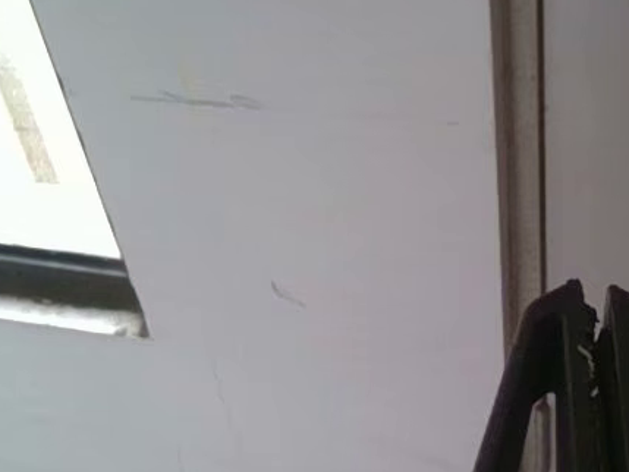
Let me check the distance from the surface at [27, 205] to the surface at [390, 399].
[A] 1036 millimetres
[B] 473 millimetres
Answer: [B]
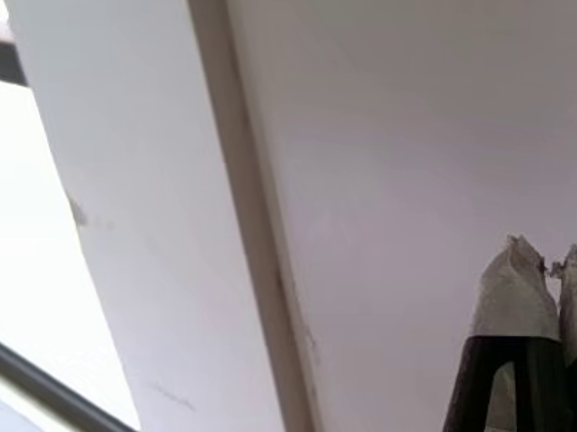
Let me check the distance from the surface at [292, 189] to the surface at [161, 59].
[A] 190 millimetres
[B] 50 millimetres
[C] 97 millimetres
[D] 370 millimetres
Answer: [A]
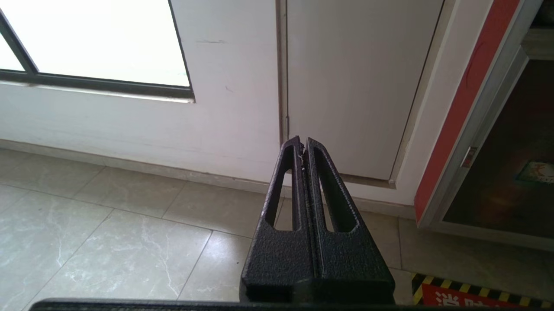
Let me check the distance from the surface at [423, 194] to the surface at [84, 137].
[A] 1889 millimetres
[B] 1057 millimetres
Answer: [A]
